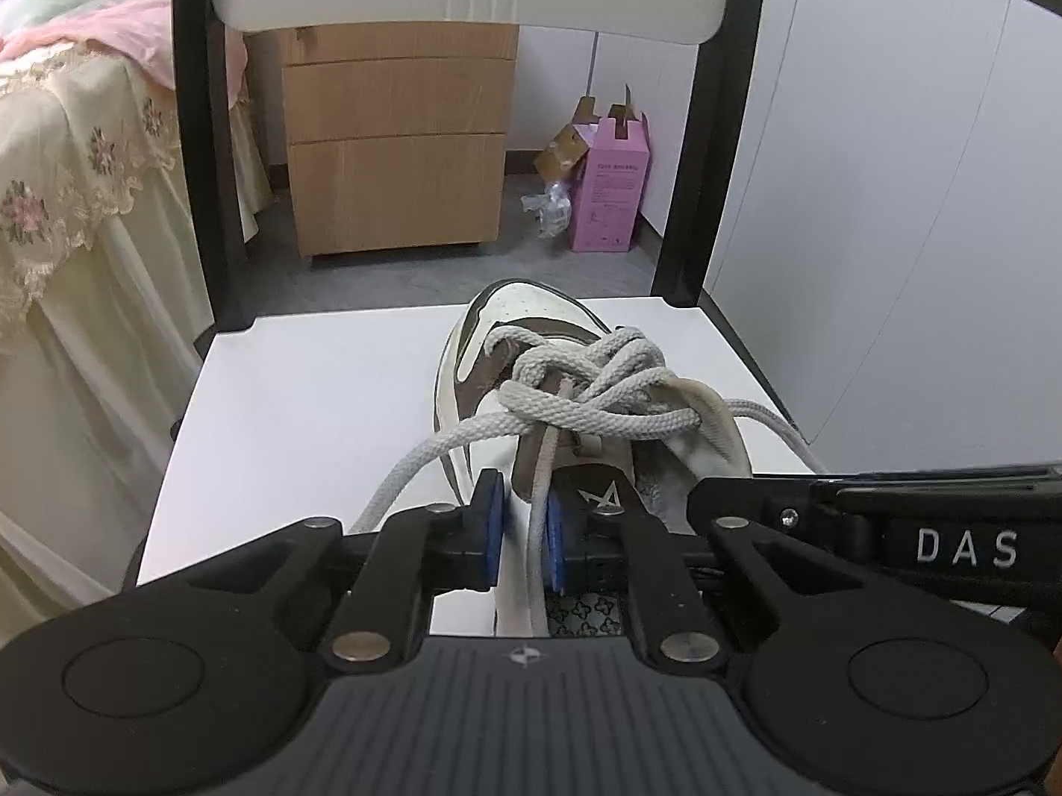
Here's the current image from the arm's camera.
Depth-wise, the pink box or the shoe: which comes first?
The shoe is closest.
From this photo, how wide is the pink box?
I'd say 152 millimetres.
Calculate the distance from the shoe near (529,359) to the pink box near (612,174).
Approximately 998 millimetres.
